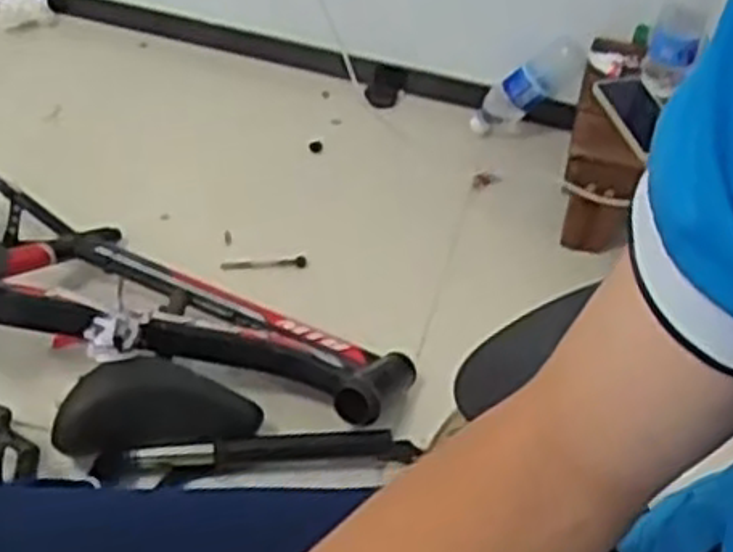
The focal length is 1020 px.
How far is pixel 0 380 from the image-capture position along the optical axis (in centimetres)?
126.3

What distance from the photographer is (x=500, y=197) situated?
4.996 feet

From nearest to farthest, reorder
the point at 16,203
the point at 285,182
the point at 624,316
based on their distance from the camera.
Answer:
the point at 624,316
the point at 16,203
the point at 285,182

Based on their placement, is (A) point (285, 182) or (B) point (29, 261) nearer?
(B) point (29, 261)

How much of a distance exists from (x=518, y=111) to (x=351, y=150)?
10.92 inches

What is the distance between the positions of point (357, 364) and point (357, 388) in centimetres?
3.9

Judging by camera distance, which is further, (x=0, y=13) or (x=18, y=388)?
(x=0, y=13)

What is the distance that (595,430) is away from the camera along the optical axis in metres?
0.363

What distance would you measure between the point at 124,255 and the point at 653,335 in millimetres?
1072

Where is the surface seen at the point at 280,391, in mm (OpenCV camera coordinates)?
(-101, 135, 1209)

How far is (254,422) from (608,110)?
655 mm

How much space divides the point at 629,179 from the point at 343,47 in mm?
570

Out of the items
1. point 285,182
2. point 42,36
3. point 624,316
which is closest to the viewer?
point 624,316

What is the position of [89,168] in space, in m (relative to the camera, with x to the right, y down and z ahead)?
(-0.409, -0.159, 1.513)

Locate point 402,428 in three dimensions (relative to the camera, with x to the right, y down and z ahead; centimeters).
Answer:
(4.2, 17.8, 120.5)

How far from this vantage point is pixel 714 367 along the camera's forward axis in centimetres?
33.5

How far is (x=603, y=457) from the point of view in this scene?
367mm

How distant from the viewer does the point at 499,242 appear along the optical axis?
1497 millimetres

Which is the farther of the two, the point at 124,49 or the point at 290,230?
the point at 124,49

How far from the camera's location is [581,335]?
1.236 ft

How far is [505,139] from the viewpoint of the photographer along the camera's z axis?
5.305ft

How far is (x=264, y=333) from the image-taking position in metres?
1.243

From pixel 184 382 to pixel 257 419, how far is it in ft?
0.315
